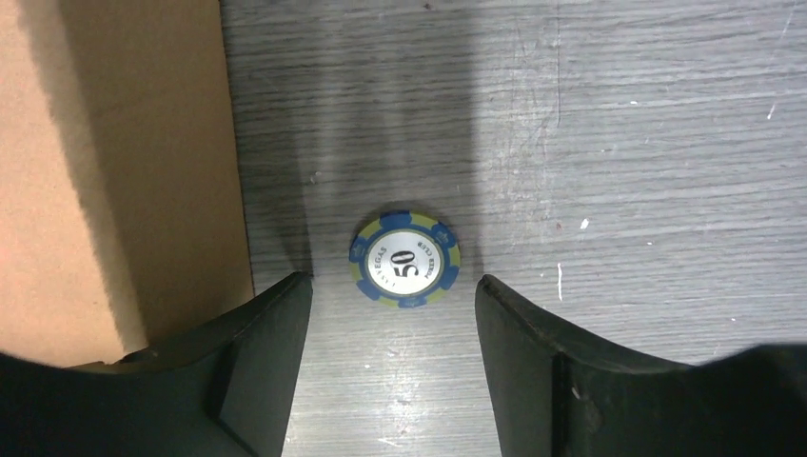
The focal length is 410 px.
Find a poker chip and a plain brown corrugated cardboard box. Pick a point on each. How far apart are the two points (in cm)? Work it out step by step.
Poker chip: at (404, 248), depth ~ 14.4 cm
Plain brown corrugated cardboard box: at (125, 259), depth ~ 8.4 cm
Difference in the image plane ~ 5.9 cm
Depth difference = 14.4 - 8.4 = 6.0 cm
Total distance = sqrt(difference in the image plane**2 + depth difference**2) = sqrt(5.9**2 + 6.0**2) = 8.4 cm
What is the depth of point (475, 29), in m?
0.115
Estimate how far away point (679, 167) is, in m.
0.134
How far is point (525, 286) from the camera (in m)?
0.156
